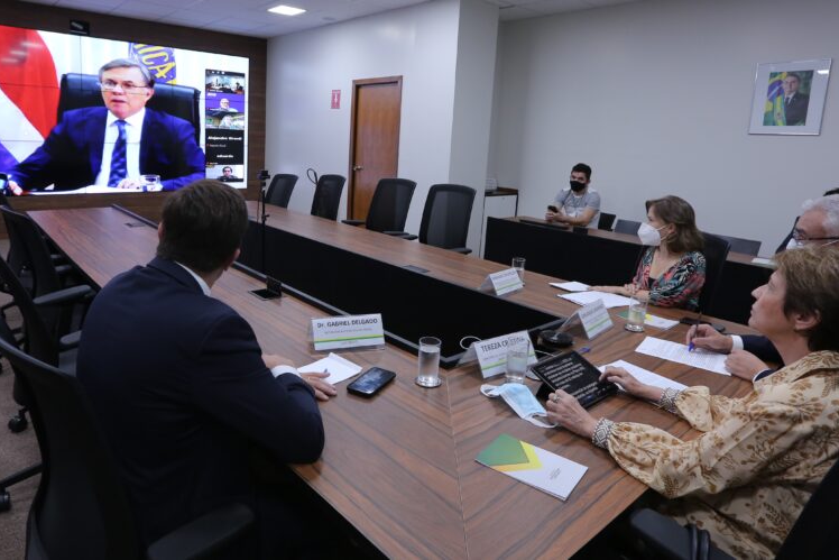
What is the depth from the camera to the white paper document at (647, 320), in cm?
226.6
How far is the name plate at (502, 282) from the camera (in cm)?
256.8
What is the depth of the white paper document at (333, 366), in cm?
166.9
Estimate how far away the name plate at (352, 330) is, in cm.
185.5
